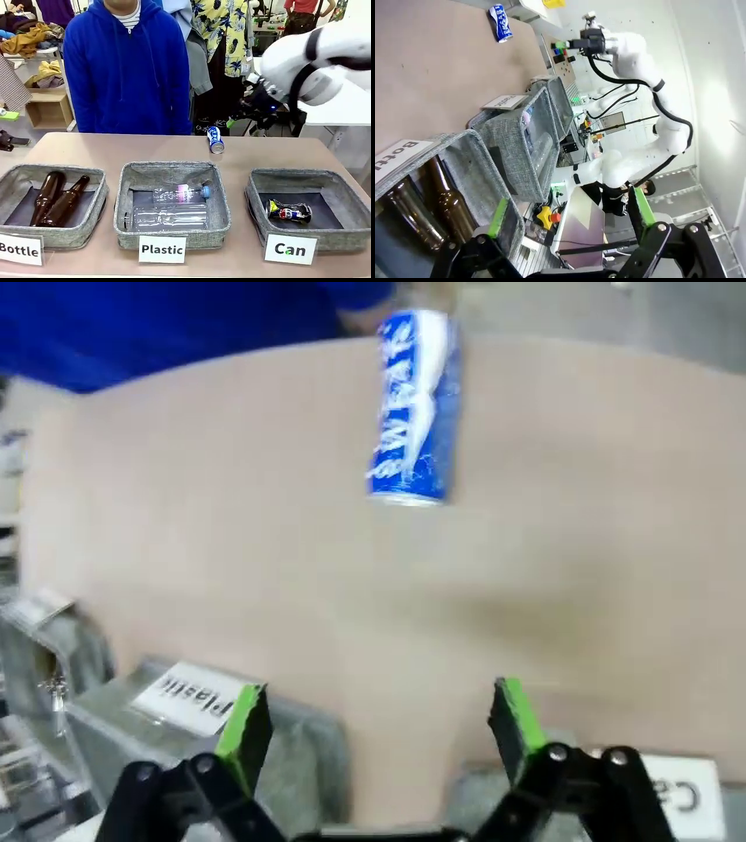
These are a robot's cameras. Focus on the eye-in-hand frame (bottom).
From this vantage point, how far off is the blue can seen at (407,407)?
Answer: Depth: 25.0 cm.
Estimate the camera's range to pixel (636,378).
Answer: 22.8 cm from the camera.
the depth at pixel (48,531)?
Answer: 54.1 cm.
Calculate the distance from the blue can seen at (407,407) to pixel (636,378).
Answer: 16.3 cm or so.
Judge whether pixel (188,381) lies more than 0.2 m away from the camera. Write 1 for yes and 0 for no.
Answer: 1
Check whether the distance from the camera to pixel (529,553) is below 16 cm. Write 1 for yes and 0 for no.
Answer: 0
